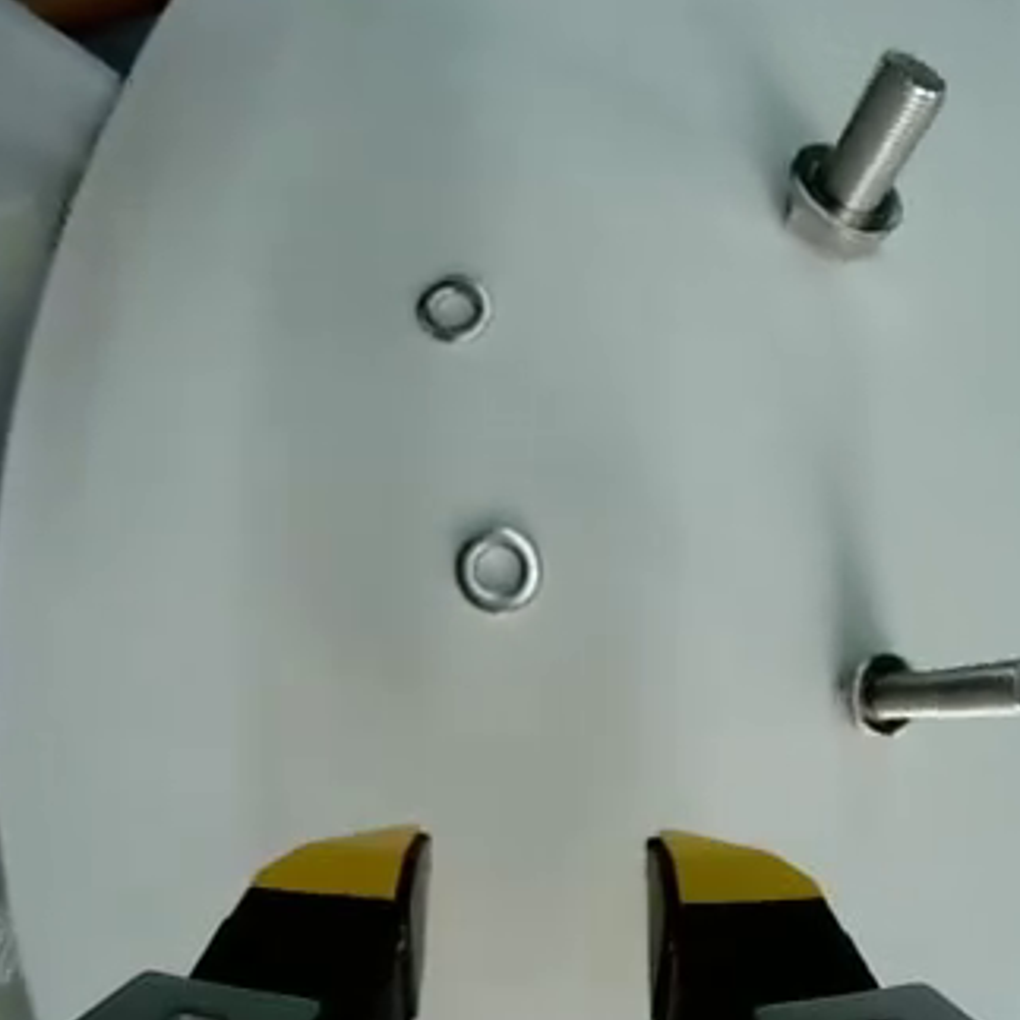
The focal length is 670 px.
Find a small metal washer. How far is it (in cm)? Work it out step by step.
Location: (487, 588)
Edge pixels: (497, 528), (497, 611)
Size in pixels = 611 - 528 = 83 px
True size: about 1.9 cm
Distance from the camera = focal length * true size / size in pixels = 670 * 1.9 / 83 = 15.3 cm
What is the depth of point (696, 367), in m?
0.162
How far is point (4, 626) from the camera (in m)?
0.154
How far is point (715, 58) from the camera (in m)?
0.191
